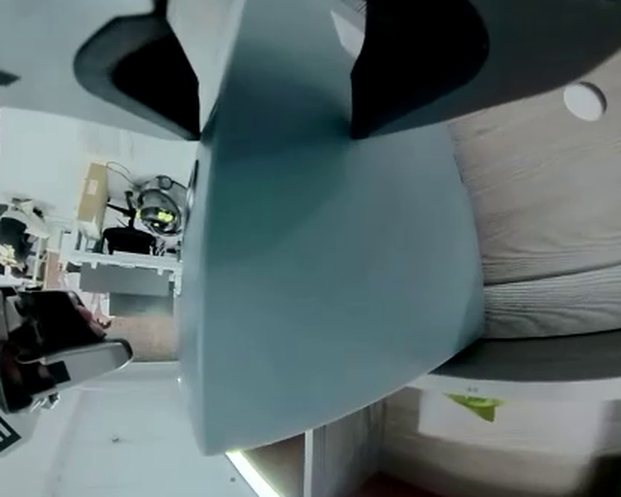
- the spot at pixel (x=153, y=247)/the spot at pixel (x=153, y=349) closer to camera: the spot at pixel (x=153, y=247)
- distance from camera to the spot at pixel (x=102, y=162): 1.27 m
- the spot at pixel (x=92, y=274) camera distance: 1.38 m
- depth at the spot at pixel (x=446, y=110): 0.07 m
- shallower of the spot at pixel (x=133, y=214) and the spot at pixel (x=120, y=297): the spot at pixel (x=120, y=297)
